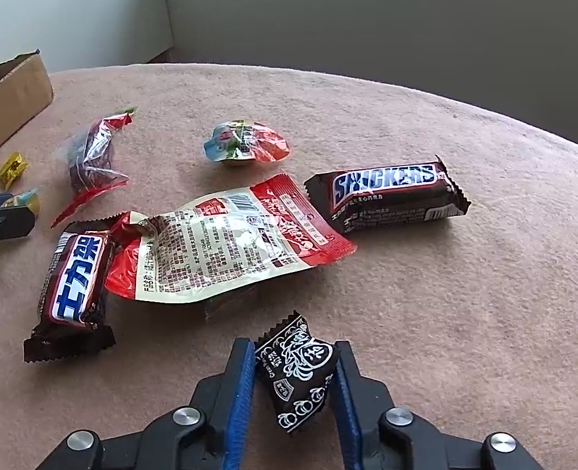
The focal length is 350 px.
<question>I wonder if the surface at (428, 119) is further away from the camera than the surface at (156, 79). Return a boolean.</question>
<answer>False</answer>
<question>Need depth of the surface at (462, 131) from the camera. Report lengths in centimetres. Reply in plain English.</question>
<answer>Approximately 22.5 centimeters.</answer>
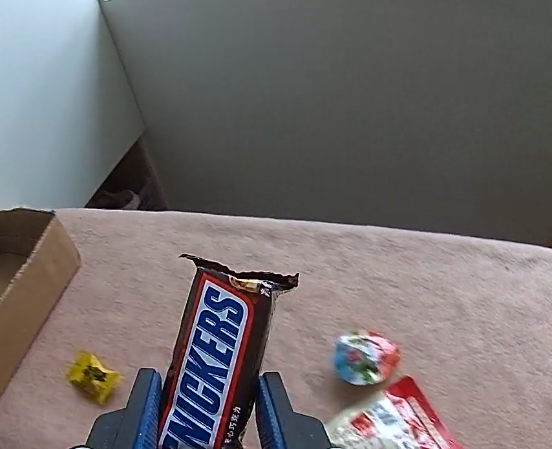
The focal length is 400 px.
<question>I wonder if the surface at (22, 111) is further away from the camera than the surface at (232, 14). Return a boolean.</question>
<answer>False</answer>
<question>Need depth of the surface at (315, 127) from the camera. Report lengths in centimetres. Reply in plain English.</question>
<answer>Approximately 77.0 centimeters.</answer>
